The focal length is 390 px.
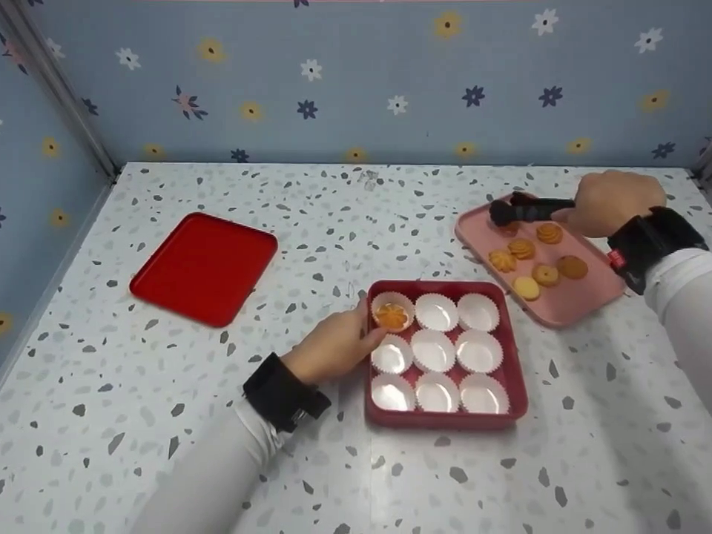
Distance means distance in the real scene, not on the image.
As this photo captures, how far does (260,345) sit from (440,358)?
0.249 meters

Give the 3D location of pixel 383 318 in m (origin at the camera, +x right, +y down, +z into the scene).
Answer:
(0.040, 0.074, 0.564)

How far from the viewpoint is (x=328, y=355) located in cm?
42.6

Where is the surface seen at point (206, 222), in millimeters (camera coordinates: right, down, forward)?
(-265, -79, 682)

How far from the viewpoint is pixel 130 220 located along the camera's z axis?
2.278 feet

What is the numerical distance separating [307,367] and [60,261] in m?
0.577

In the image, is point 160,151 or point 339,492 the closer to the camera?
point 339,492

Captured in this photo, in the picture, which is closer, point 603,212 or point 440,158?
point 603,212

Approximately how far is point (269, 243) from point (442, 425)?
0.392m

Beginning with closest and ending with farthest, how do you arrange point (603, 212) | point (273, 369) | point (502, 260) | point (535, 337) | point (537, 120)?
point (273, 369) < point (603, 212) < point (535, 337) < point (502, 260) < point (537, 120)

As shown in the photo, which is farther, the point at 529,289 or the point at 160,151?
the point at 160,151

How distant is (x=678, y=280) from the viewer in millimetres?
364

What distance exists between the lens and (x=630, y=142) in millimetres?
770

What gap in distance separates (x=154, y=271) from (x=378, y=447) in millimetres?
434

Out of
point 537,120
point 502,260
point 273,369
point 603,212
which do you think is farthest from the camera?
point 537,120

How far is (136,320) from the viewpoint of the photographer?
575mm

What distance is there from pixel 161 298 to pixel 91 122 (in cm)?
41.1

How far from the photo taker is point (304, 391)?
1.353 feet

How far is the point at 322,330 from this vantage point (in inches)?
17.68

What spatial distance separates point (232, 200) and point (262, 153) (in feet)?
0.447

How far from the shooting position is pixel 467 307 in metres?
0.594

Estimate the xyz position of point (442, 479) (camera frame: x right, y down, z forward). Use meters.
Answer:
(0.099, 0.246, 0.454)

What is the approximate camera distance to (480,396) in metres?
0.485
